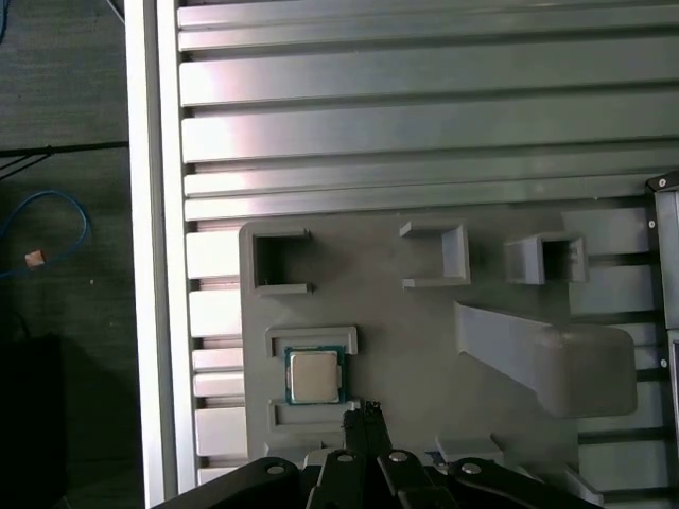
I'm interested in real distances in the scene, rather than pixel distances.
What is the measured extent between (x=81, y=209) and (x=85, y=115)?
0.878 feet

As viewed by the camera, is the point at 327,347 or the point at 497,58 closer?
the point at 327,347

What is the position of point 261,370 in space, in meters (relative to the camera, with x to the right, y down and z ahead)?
(-0.052, 0.073, 0.276)

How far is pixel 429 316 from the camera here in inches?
10.97

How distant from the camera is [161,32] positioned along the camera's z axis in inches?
11.61

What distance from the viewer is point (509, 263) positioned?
27.7 cm

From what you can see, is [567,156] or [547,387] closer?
[547,387]

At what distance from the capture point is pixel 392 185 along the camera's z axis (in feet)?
0.95

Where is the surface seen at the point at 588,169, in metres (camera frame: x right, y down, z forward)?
(0.173, -0.063, 0.289)

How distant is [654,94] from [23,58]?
1498mm

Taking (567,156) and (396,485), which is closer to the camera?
(396,485)

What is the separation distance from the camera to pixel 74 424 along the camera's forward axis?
1.13m

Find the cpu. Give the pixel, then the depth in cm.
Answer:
[314,375], 26.3 cm

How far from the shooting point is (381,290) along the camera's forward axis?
0.916ft

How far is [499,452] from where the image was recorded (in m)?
0.25

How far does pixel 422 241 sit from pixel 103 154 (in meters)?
1.18

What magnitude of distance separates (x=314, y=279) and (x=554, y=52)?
23.2 cm

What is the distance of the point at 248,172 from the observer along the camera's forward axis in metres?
0.29
